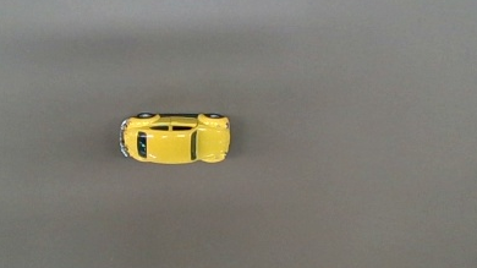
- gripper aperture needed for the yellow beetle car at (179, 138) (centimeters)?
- 4.8cm
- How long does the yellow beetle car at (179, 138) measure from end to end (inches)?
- 4.2in
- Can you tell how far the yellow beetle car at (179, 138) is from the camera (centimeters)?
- 44.8cm
